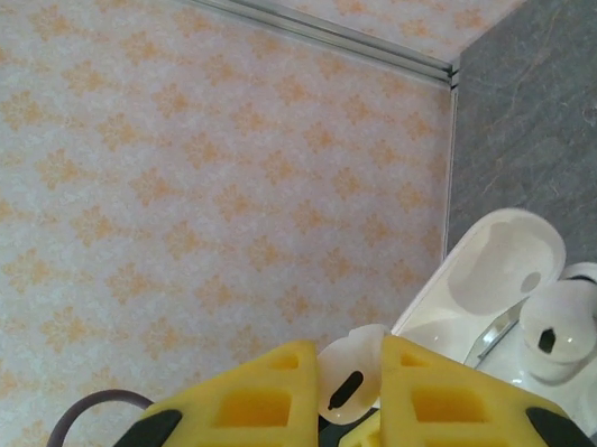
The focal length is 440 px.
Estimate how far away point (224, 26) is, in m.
0.744
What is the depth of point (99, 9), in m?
0.676
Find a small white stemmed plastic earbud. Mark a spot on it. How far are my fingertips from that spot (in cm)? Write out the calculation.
Where the fingertips would meet: at (353, 360), depth ≈ 9.3 cm
Small white stemmed plastic earbud: at (350, 362), depth ≈ 9.2 cm
Ahead = object depth − fingertip depth = 9.2 − 9.3 = -0.1 cm
Right of the fingertips ≈ -0.1 cm
Down from the fingertips ≈ 0.0 cm
Straight-line distance = √(ahead² + right² + down²) = √((-0.1)² + (-0.1)² + 0.0²) = 0.1 cm
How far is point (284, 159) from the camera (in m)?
0.741
